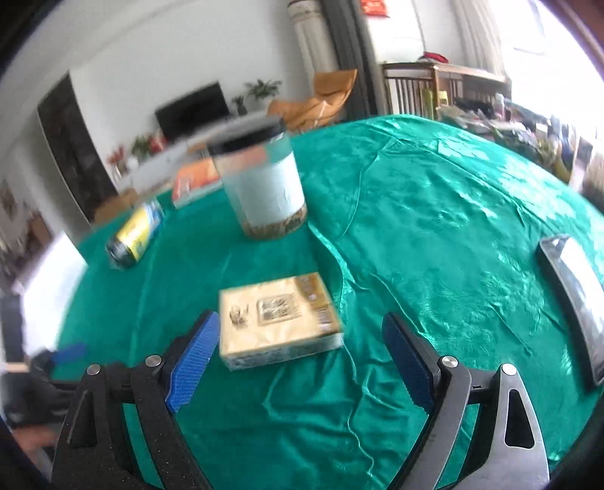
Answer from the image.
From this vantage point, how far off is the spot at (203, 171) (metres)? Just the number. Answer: 0.451
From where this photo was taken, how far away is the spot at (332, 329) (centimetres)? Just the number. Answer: 13.0
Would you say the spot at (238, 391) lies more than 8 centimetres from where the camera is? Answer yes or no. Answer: Yes
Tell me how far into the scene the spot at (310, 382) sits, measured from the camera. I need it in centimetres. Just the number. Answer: 13.0
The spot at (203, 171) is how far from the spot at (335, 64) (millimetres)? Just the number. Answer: 2606
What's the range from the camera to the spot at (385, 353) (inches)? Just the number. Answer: 5.2
